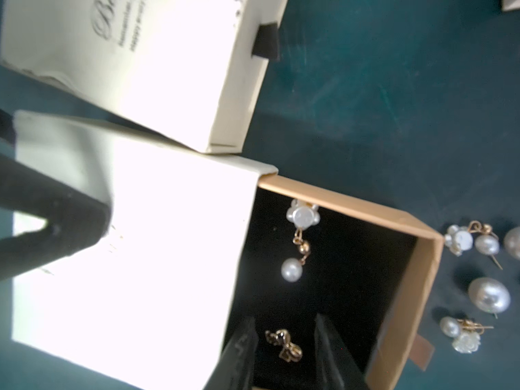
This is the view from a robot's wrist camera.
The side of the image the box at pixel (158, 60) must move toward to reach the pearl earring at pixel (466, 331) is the right.
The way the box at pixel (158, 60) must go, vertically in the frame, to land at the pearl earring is down.
